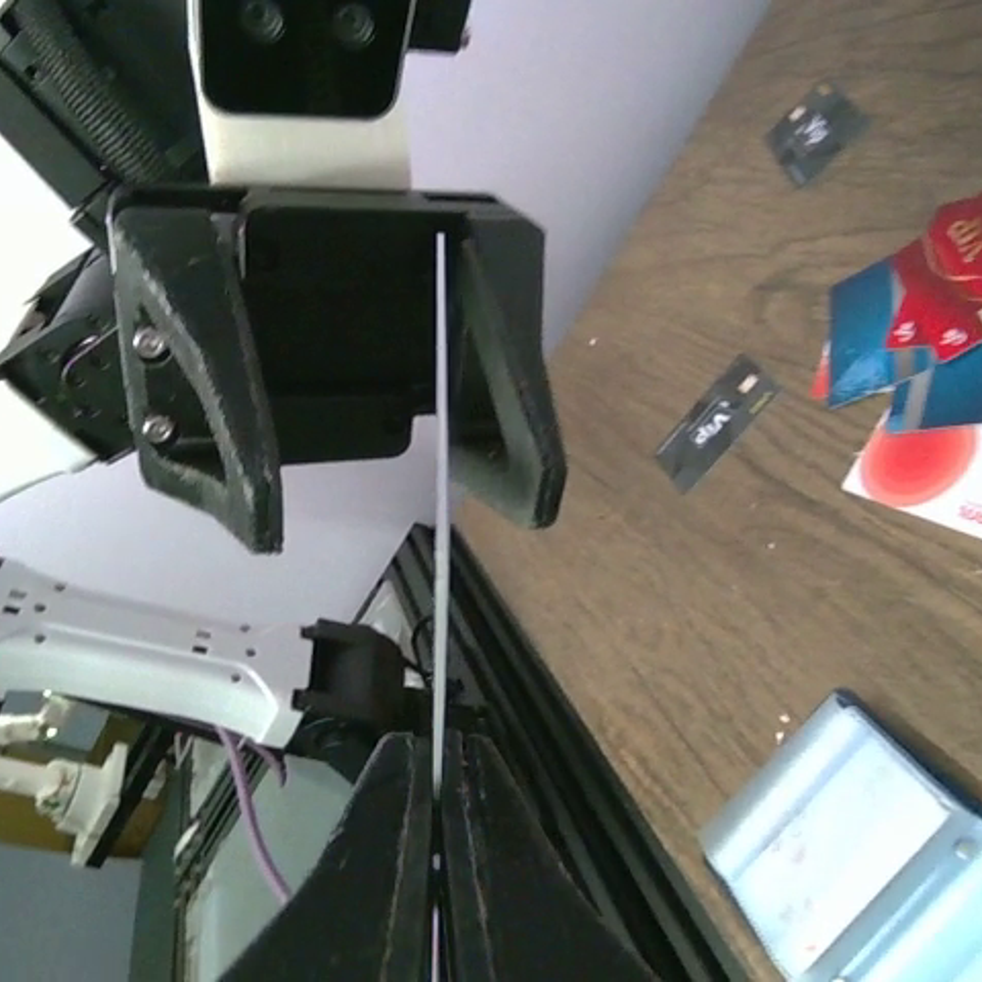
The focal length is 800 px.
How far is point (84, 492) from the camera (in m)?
0.739
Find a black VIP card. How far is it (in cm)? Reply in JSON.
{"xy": [743, 389], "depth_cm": 48.7}
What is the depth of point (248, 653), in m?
0.477
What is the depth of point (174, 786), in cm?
121.4
